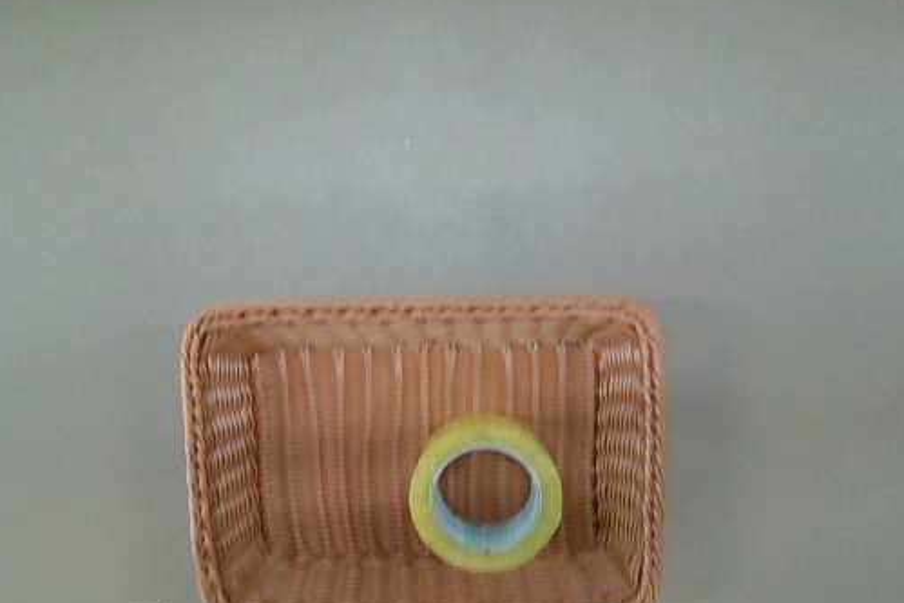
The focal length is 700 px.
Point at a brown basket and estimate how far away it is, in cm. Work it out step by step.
Pixel: (316, 399)
Edges: (188, 467), (661, 461)
Size in the image = sqrt((661 - 188)^2 + (467 - 461)^2) = 473 px
Real size: about 34.1 cm
Distance = focal length * real size / size in the image = 700 * 34.1 / 473 = 50.5 cm
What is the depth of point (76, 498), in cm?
57.8
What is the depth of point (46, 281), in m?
0.56
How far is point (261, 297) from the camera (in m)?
0.56
